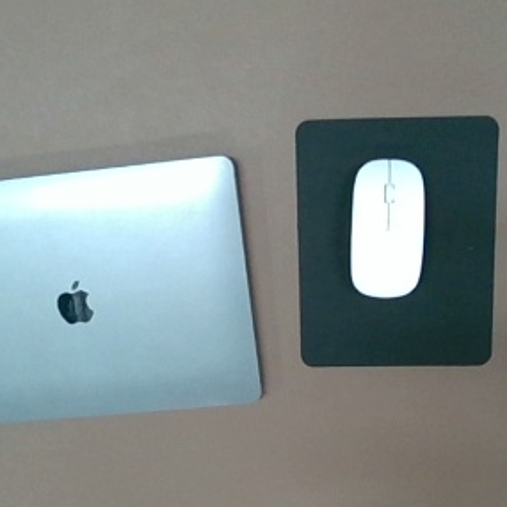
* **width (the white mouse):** 6 cm
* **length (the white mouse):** 11 cm
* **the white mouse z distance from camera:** 55 cm
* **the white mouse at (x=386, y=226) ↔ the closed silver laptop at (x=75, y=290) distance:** 27 cm
